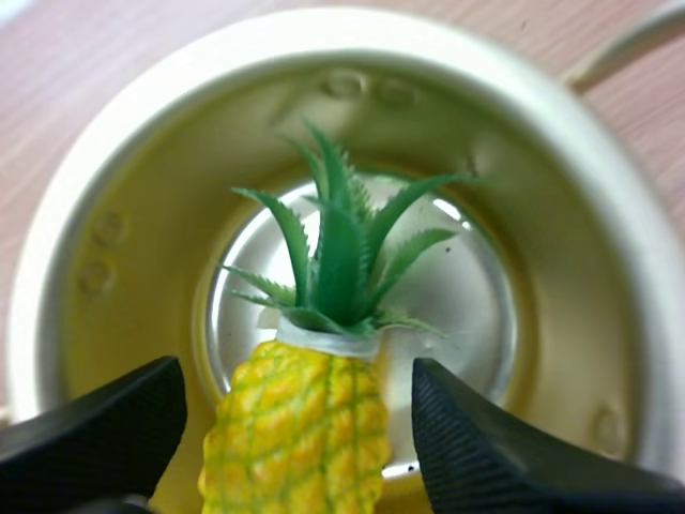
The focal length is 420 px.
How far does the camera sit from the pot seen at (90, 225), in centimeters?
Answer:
11.7
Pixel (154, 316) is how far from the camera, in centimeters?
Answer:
15.2
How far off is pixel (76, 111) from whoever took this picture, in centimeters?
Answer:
19.4
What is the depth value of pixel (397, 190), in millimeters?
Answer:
158
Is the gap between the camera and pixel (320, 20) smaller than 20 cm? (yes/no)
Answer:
yes
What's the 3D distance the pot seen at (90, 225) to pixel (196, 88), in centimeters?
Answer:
5.0
